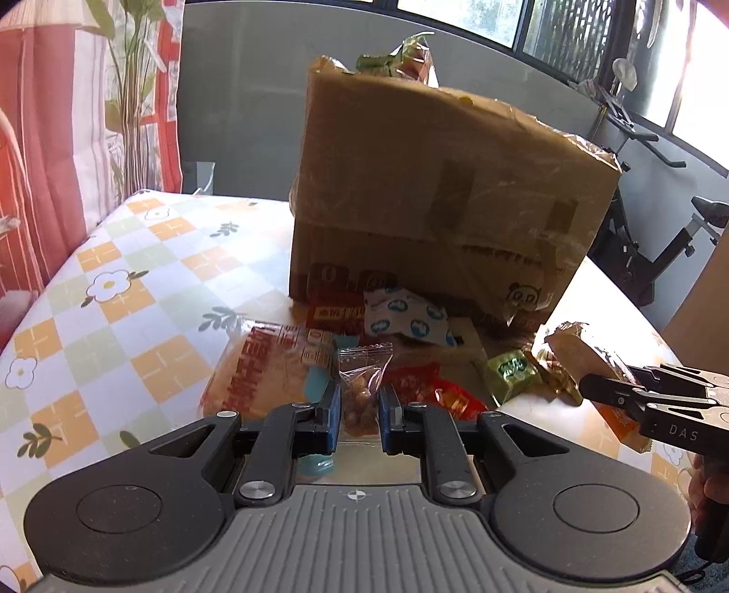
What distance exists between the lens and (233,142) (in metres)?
1.265

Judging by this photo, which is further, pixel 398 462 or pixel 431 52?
pixel 431 52

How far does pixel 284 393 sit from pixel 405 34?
59.10 inches

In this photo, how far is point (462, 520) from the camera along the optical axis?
5.0cm

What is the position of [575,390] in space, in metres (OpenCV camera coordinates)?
(0.224, 0.083, 0.290)

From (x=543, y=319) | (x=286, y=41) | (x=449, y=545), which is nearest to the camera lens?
(x=449, y=545)

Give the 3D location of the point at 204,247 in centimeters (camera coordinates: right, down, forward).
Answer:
(-18.5, -7.5, 38.0)

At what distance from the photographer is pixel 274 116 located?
123.3 cm

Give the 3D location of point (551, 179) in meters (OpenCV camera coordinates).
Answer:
(0.164, -0.109, 0.239)

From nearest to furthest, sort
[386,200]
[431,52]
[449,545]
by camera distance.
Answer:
[449,545] → [386,200] → [431,52]

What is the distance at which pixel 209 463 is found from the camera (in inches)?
2.66

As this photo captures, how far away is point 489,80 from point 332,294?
1557mm

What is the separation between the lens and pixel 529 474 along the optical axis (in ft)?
0.198

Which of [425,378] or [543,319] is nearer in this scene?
[425,378]

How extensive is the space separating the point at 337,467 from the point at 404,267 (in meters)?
0.177

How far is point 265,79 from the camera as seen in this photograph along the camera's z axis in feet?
3.660

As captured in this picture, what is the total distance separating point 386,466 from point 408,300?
132 mm

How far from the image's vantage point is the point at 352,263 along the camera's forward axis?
11.73 inches

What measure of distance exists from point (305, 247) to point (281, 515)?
25.3 centimetres

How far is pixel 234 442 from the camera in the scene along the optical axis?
0.086 meters

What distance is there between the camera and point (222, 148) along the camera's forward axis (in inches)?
49.94

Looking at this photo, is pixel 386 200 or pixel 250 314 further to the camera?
pixel 250 314

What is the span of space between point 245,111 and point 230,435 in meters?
1.459
